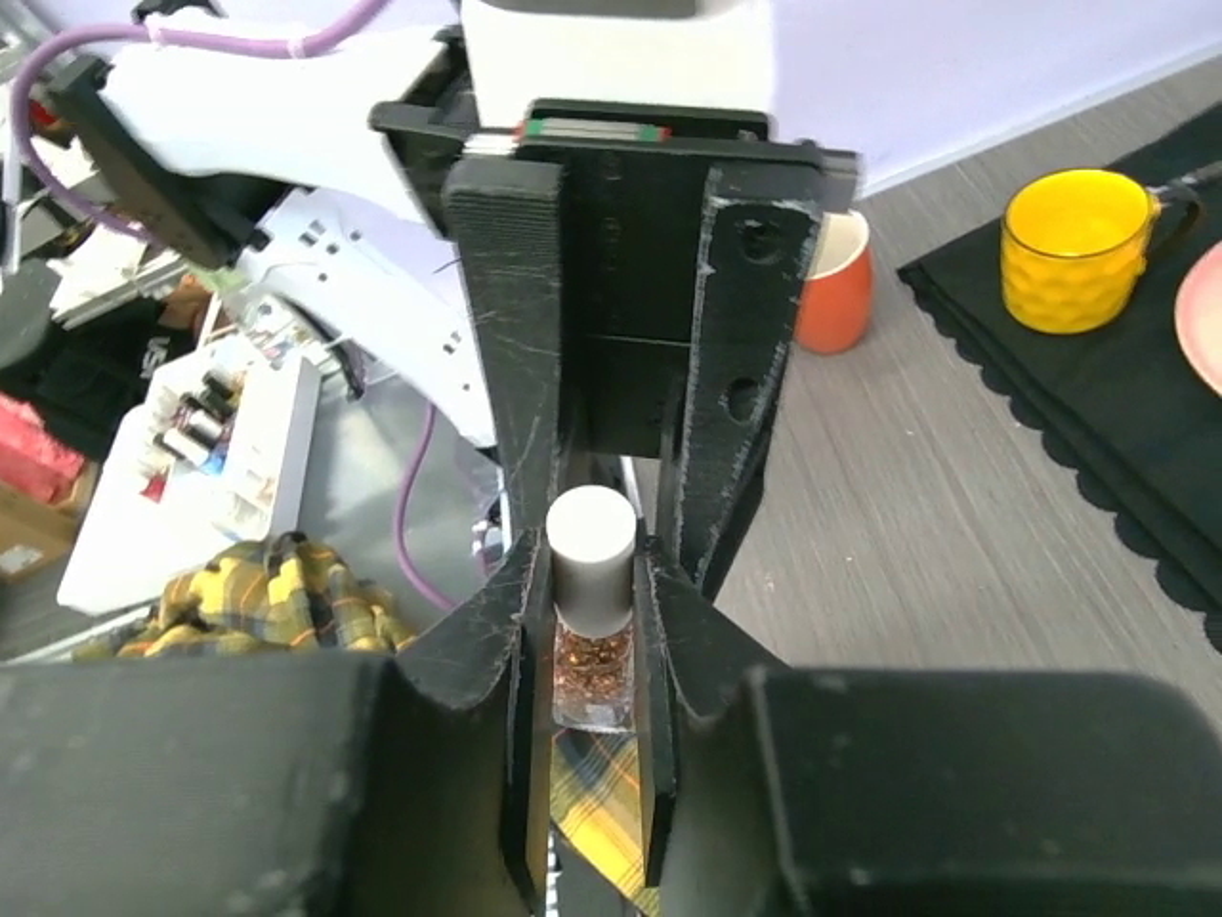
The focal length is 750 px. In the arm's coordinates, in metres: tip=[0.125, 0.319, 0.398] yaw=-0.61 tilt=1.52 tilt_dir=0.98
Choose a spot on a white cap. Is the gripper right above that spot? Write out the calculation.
White cap: at (592, 520)
Going straight down, the gripper lands at: (836, 852)
Error right in the picture: about 0.006 m (measured in the arm's xy plane; from this camera angle, the point appears left of the landing spot)
Error up in the picture: about -0.005 m (measured in the arm's xy plane; from this camera angle, the point appears above the landing spot)
Picture right, in the arm's axes = (cos(yaw), sin(yaw)) = (cos(-0.61), sin(-0.61)) = (0.820, -0.573)
Picture up, in the arm's axes = (-sin(yaw), cos(yaw)) = (0.573, 0.820)
Move = error right * picture right + error up * picture up = 0.006 * (0.820, -0.573) + (-0.005) * (0.573, 0.820) = (0.002, -0.008) m
Target = tip + move = (0.125, 0.319) + (0.002, -0.008) = (0.127, 0.311) m
Distance to move = sqrt(0.002^2 + (-0.008)^2) = 0.008 m
Lined up (within 0.02 m)? 0.008 < 0.02, so yes
